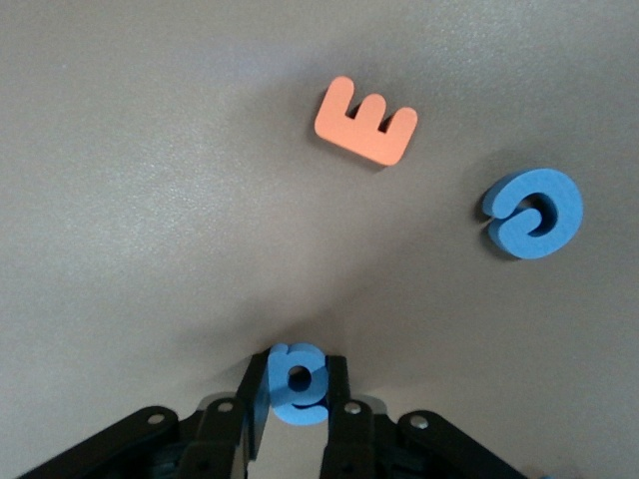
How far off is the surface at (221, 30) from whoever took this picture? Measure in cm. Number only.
12.9

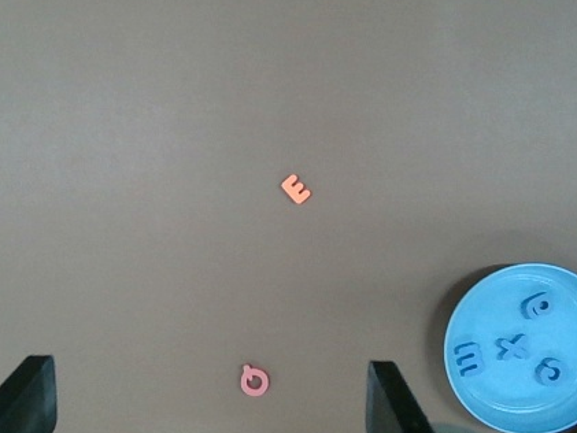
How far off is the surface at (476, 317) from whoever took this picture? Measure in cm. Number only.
64.5

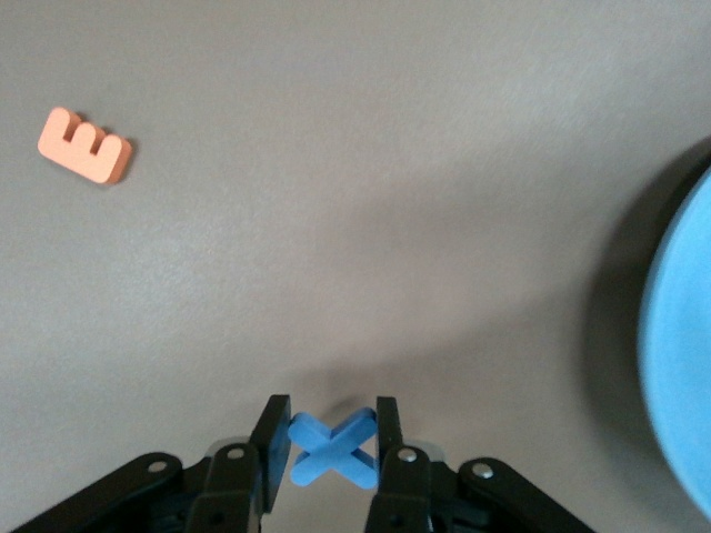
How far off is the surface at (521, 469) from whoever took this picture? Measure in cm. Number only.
18.8

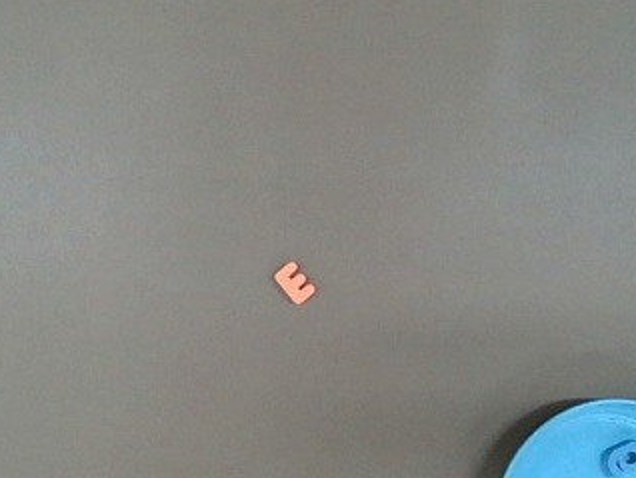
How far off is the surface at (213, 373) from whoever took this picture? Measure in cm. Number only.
63.1

